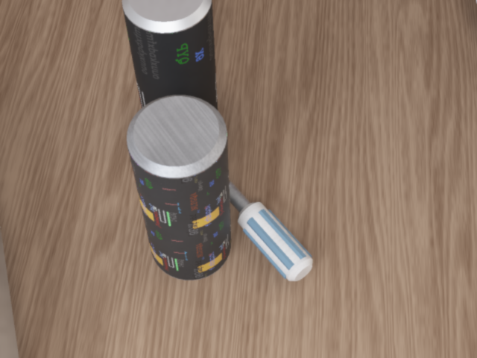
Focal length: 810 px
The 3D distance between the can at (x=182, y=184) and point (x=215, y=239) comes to 7.6 cm.
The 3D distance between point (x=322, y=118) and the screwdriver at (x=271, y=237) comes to 11.7 cm.
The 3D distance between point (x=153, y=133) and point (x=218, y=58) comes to 21.3 cm.
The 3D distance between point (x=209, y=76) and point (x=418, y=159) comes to 16.4 cm.
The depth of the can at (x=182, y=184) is 42.2 cm.
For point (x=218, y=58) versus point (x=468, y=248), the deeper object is point (x=218, y=58).
